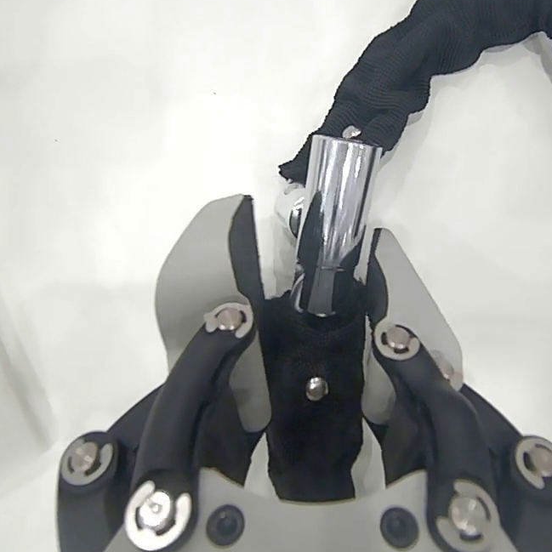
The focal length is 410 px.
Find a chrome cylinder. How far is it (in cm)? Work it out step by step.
Pixel: (341, 174)
Edge pixels: (318, 315), (347, 138)
Apparent span = sqrt((347 - 318)**2 + (315 - 138)**2) = 179 px
Physical span ~ 4.9 cm
Depth = focal length * physical span / apparent span = 410 * 4.9 / 179 = 11.2 cm
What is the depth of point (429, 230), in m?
0.145
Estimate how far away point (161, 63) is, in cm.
16.1
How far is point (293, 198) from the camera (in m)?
0.129
